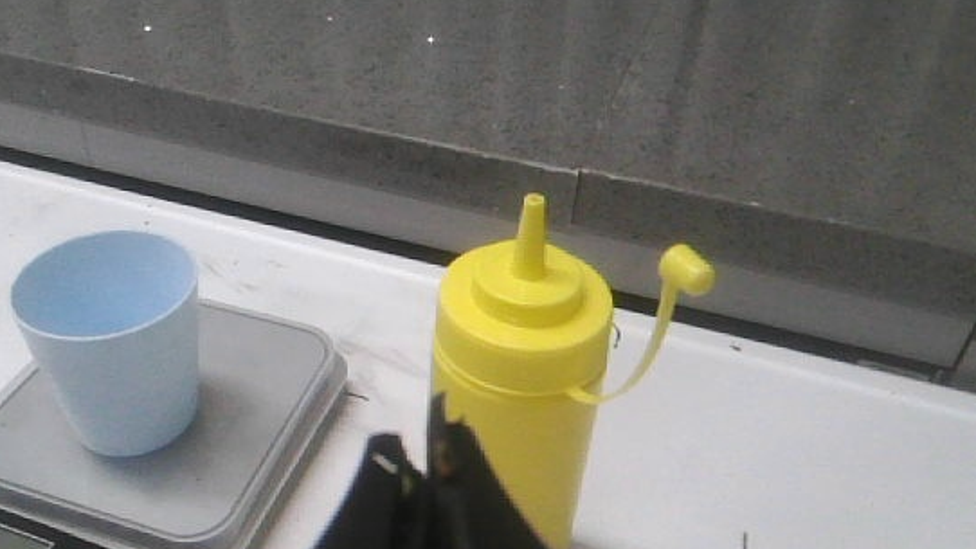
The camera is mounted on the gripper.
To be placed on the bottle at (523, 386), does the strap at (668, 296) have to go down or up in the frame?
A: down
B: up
A

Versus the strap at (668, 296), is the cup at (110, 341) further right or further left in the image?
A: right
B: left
B

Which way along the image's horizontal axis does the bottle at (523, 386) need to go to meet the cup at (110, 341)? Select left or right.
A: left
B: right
A

